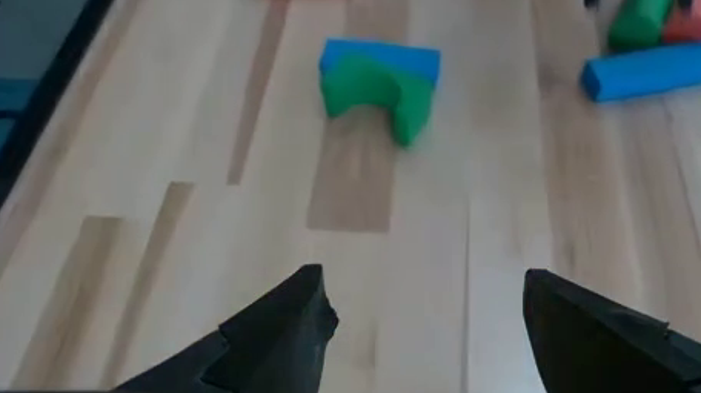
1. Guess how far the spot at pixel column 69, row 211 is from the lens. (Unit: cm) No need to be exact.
~30 centimeters.
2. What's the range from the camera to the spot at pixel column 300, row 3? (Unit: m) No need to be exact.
~0.38 meters.
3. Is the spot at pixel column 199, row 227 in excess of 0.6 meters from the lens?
Nope.
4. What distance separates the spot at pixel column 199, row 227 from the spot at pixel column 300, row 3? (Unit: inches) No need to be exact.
~8 inches.
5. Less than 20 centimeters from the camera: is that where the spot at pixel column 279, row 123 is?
Nope.
